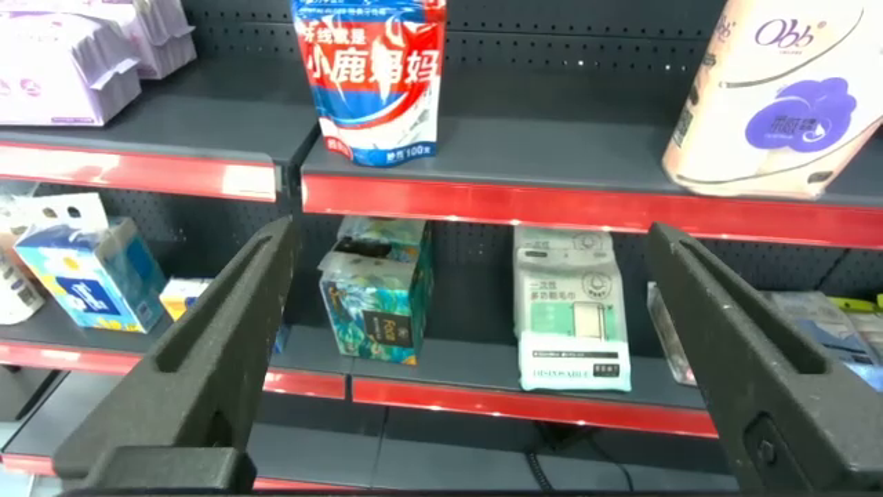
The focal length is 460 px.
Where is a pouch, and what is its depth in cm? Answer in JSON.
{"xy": [369, 76], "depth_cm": 46.1}
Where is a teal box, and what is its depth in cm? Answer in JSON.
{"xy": [375, 289], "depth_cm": 69.0}
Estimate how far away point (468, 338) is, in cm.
84.8
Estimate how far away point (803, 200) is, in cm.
43.7
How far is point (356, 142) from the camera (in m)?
0.500
